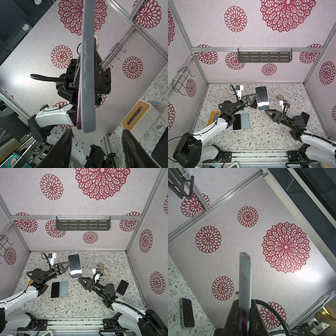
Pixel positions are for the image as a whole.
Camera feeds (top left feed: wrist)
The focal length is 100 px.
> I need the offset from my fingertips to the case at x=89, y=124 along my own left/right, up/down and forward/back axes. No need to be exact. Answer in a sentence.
Getting the fingertips onto the case at x=89, y=124 requires moving 1 cm left, 3 cm up and 2 cm back.
